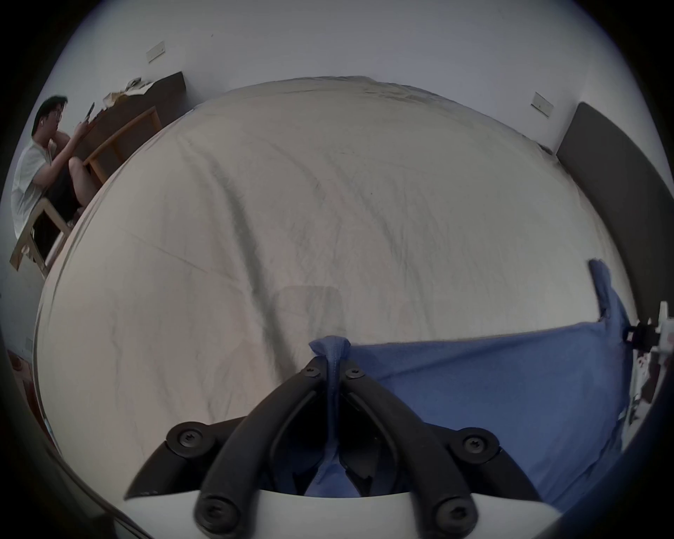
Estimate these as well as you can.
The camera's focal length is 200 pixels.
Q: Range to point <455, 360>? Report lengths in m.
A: 0.117 m
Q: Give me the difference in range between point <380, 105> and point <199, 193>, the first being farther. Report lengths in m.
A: 0.197 m
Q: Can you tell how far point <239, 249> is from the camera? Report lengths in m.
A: 0.151 m
